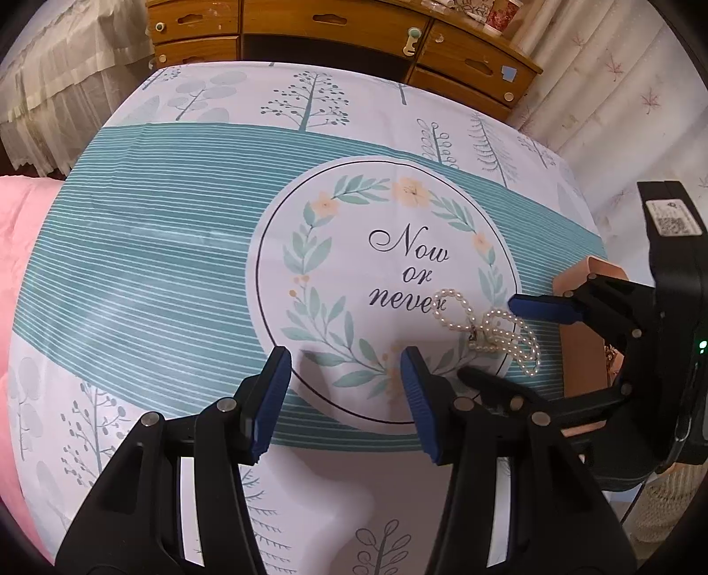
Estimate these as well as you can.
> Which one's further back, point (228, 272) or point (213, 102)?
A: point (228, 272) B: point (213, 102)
B
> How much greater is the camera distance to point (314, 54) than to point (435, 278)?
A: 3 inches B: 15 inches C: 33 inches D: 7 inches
B
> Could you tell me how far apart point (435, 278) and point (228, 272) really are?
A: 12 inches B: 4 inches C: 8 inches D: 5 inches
D
